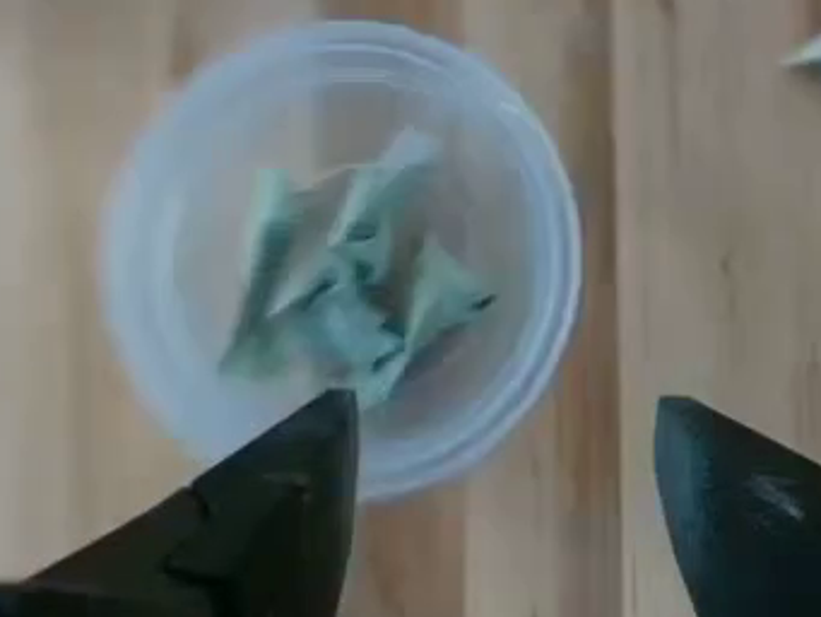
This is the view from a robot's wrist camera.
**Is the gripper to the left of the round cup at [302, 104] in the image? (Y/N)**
N

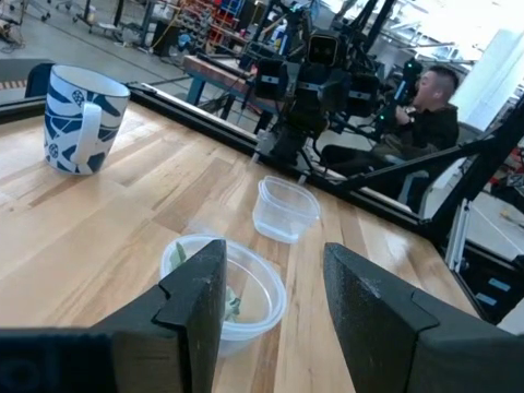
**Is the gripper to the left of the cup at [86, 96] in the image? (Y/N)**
N

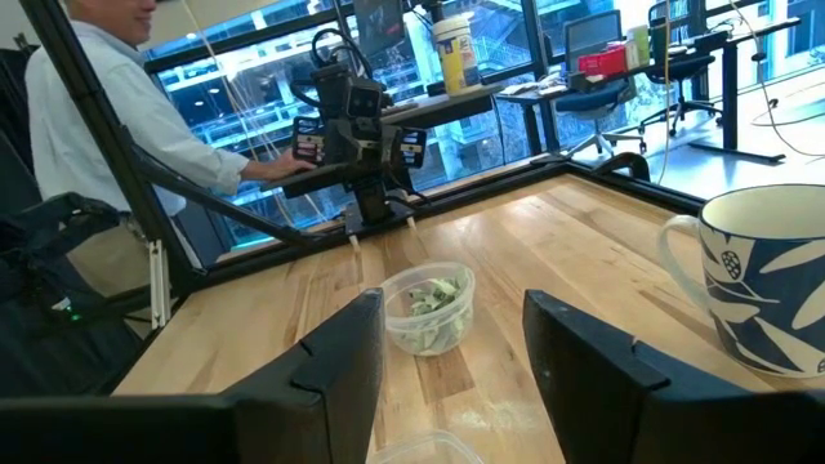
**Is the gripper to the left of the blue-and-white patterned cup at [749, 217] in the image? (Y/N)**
Y

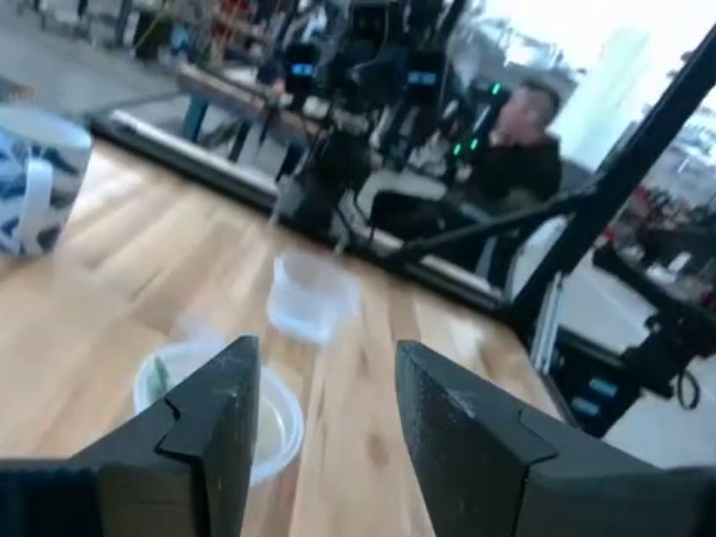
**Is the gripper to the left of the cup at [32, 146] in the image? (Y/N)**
N

